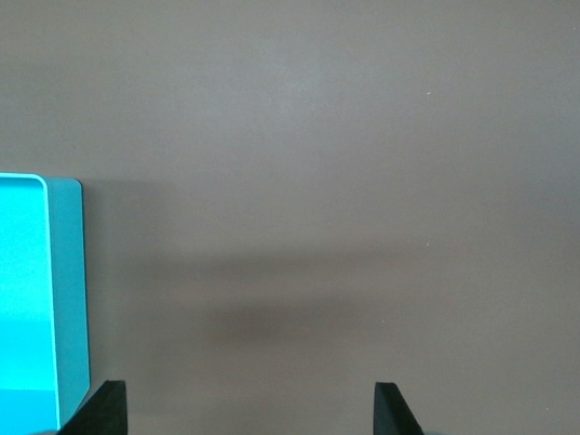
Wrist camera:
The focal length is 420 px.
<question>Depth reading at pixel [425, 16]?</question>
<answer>That's 20.7 inches.</answer>
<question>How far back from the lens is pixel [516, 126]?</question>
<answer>Close to 21.6 inches.</answer>
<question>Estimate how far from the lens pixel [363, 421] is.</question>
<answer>23.7 inches from the camera.</answer>
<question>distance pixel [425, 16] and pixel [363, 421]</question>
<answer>Just about 21.8 inches.</answer>
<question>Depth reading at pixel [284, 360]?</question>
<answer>Somewhere near 23.1 inches.</answer>
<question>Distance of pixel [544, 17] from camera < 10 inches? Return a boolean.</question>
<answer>False</answer>
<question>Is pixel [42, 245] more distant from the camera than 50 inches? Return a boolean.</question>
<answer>False</answer>
